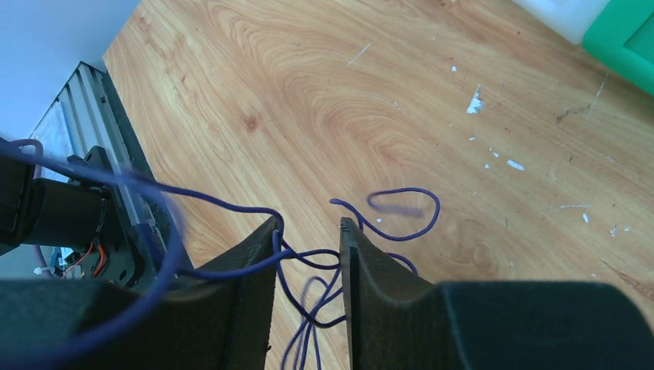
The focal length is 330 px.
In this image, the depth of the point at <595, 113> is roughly 158 mm.
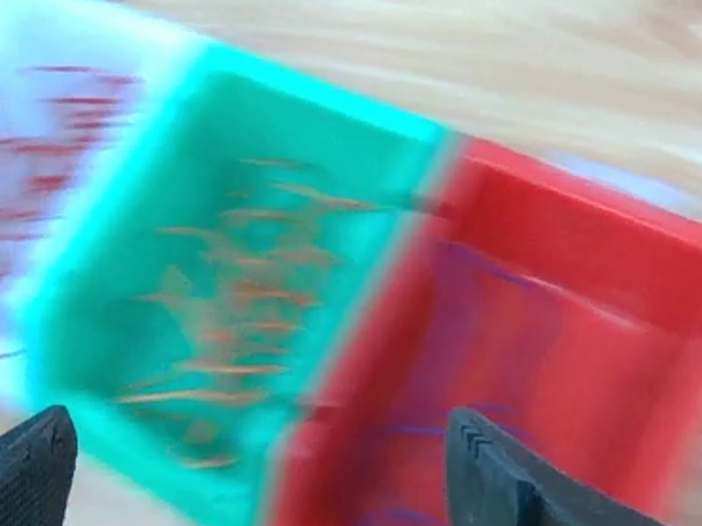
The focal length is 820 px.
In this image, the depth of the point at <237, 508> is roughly 306 mm.
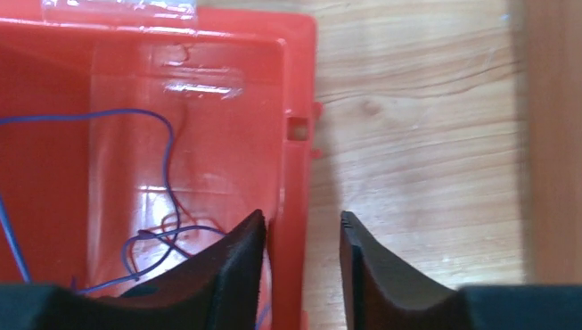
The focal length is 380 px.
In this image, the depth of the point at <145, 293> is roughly 71 mm.
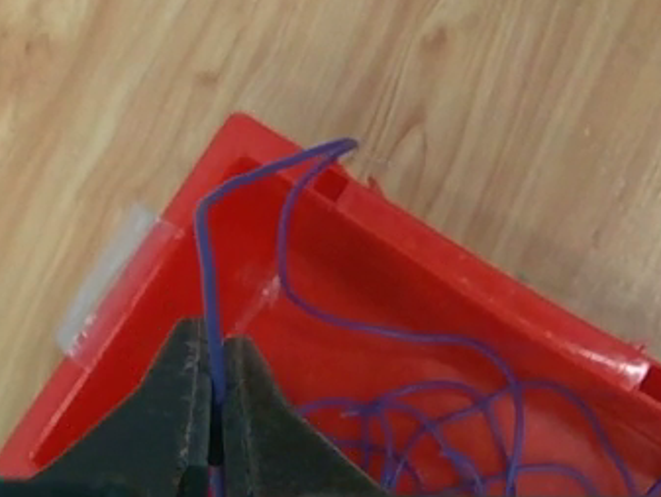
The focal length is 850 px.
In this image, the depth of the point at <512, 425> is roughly 272 mm.
